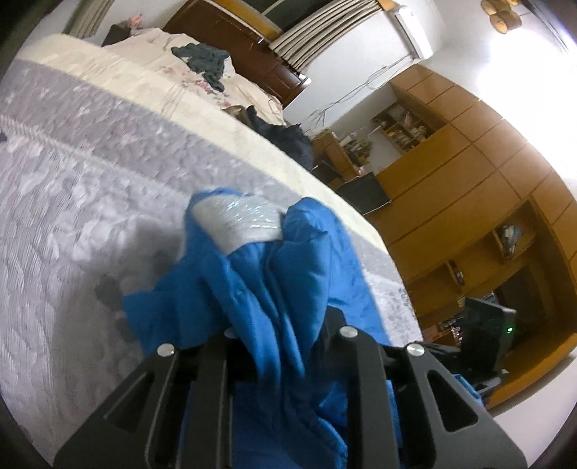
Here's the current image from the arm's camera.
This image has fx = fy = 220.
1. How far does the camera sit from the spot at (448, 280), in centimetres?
It's roughly 148.7 cm from the lens.
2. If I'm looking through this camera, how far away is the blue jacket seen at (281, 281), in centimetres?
Roughly 8.6 cm from the viewpoint.
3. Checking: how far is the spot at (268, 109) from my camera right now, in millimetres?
The camera is 1846 mm from the spot at (268, 109).
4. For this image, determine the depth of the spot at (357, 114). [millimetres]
Its depth is about 2638 mm.
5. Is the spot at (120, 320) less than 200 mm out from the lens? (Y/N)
Y.
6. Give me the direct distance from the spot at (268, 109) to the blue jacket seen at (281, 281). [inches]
Around 84.7 in, point to point.
